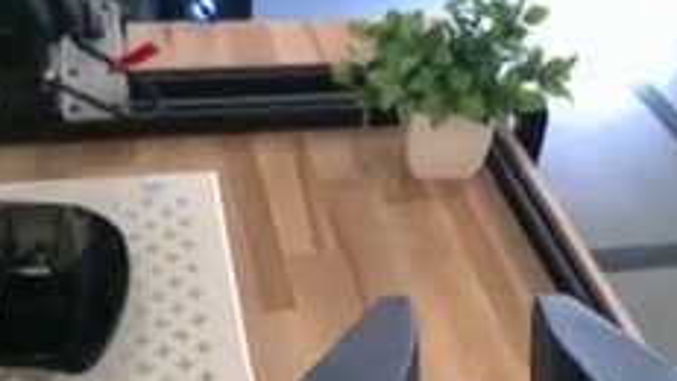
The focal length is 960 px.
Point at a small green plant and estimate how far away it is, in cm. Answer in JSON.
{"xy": [455, 60], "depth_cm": 68.5}
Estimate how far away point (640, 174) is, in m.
2.33
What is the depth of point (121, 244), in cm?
39.3
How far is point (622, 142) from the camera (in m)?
2.45
